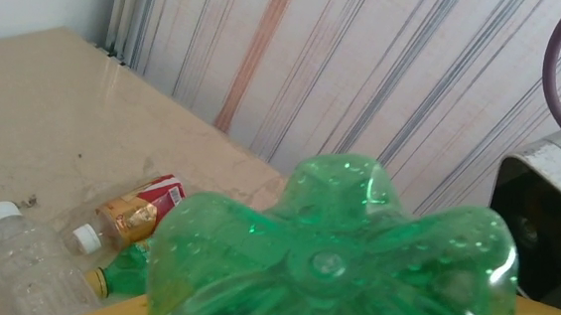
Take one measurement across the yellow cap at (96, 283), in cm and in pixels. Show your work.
Actual span ~ 2.8 cm
Endpoints: (93, 271), (100, 297)
Span in the image = sqrt((100 - 93)**2 + (297 - 271)**2) = 27 px
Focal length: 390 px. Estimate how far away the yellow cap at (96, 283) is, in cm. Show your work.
Distance = focal length * actual span / span in the image = 390 * 2.8 / 27 = 40.4 cm
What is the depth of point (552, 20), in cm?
53.5
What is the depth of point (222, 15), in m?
0.680
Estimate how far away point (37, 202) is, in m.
0.444
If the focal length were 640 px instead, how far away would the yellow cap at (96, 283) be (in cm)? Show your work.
Distance = focal length * actual span / span in the image = 640 * 2.8 / 27 = 66.4 cm
